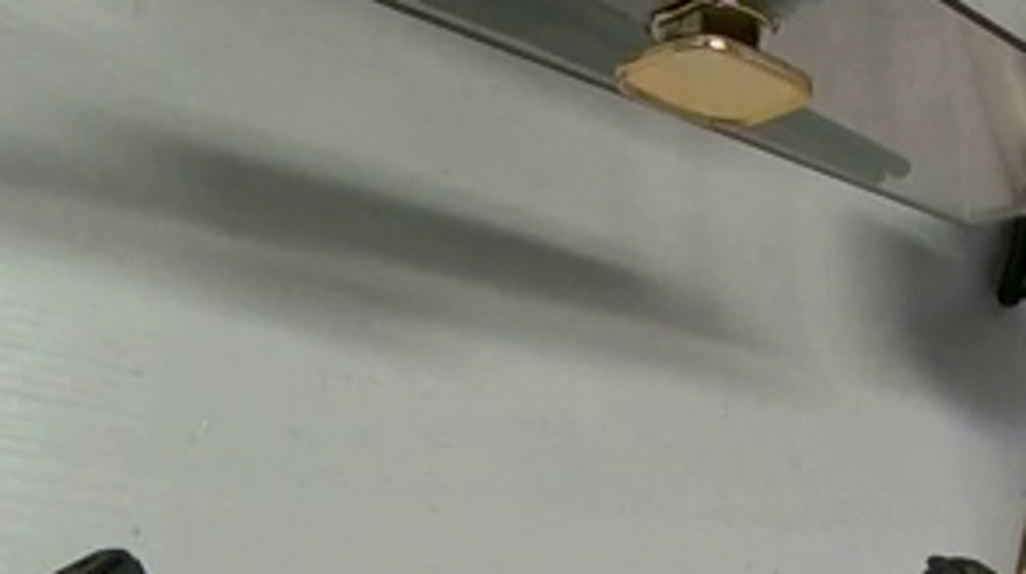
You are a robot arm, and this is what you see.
### The gold knob near (702, 68) — how wide is it in reality? I need it in cm. Return JSON.
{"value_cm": 2.3}

### Can you tell how far the gold knob near (702, 68) is from the camera? I need it in cm. Return JSON.
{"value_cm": 25.4}

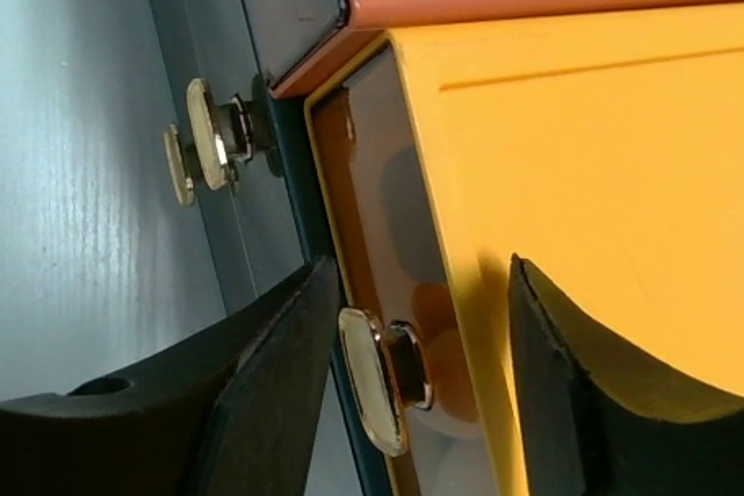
### Can you tell how far the gold knob near (385, 356) is from the camera? I need it in cm. Return JSON.
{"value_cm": 15.3}

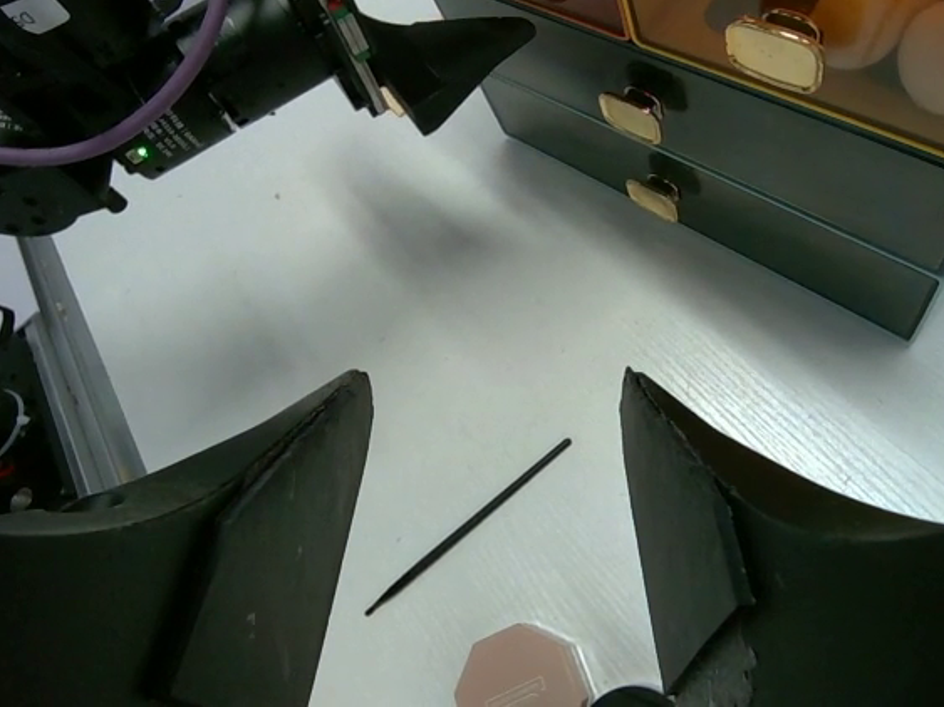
### Can you tell how far the thin black stick near (520, 481) is from the camera? I need it in cm. Return JSON.
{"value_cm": 40.3}

